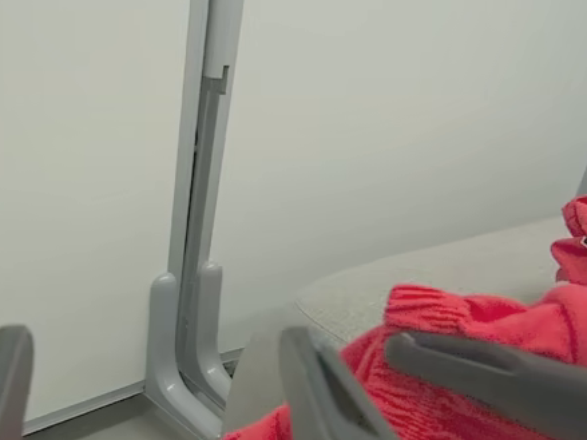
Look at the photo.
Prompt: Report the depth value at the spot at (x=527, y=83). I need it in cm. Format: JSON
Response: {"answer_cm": 125.8}

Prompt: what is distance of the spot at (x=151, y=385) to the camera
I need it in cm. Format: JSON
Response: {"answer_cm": 88.0}

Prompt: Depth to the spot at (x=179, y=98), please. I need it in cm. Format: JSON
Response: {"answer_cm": 76.6}

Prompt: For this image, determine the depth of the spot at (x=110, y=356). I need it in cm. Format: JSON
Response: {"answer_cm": 81.7}

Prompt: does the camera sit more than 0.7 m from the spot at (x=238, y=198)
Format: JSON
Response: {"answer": true}

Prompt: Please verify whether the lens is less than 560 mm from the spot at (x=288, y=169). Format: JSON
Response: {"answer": false}

